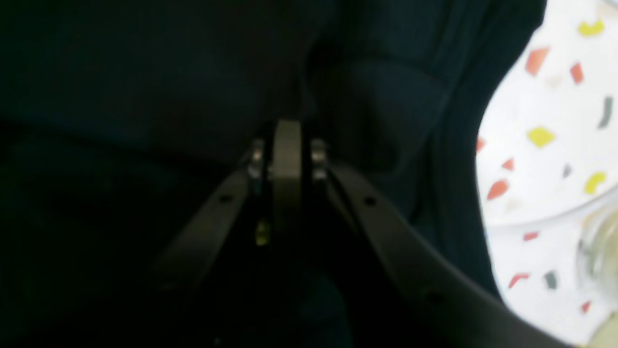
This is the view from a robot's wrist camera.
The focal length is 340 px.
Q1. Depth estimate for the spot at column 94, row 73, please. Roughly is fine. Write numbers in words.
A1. one hundred twenty-two millimetres

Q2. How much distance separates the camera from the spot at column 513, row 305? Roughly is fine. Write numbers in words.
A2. one hundred sixty-four millimetres

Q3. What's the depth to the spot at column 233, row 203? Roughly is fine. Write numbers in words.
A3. eighty-two millimetres

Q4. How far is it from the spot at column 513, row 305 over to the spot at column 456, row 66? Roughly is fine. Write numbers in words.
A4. one hundred seventeen millimetres

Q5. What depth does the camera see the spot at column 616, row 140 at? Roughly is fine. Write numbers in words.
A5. one hundred fifty-seven millimetres

